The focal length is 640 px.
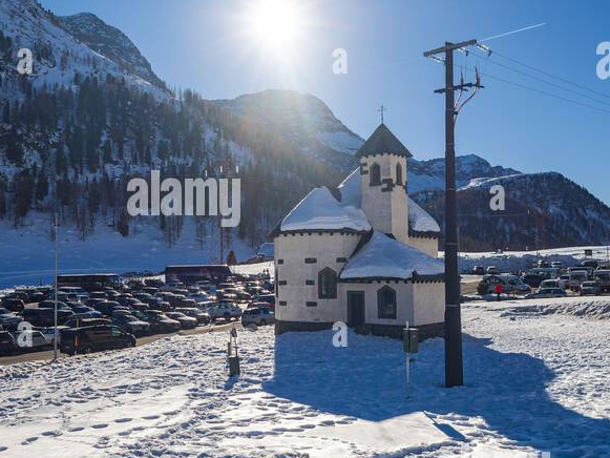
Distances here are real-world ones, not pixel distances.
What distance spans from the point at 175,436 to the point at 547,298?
4654 centimetres

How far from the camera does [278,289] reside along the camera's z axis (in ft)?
114

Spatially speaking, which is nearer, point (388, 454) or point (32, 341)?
point (388, 454)

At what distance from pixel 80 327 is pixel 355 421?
82.8ft

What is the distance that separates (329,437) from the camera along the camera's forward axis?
44.6 feet

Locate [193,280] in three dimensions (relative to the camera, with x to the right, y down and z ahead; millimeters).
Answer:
(-13263, 6192, 73351)

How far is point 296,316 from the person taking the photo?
34.0 metres

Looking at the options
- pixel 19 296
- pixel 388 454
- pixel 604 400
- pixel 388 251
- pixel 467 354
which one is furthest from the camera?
pixel 19 296

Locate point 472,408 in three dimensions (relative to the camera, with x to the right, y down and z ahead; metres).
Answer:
(4.08, 4.58, 17.15)

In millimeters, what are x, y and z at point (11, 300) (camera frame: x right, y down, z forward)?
(-25199, 6228, 50893)

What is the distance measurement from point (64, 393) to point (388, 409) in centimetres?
967

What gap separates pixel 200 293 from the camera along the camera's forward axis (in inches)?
2379

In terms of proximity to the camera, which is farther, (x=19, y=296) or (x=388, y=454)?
(x=19, y=296)

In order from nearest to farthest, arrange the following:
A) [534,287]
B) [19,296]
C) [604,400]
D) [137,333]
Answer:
[604,400]
[137,333]
[19,296]
[534,287]

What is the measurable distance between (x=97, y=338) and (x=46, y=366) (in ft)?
26.5

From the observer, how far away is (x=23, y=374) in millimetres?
24122

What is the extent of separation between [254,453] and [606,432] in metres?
7.33

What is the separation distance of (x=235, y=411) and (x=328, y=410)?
7.75 ft

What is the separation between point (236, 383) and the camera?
2056 centimetres

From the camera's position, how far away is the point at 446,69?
2001cm

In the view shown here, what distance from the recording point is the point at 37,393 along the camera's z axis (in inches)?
736

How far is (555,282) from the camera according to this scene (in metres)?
60.0

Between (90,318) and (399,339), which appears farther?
(90,318)
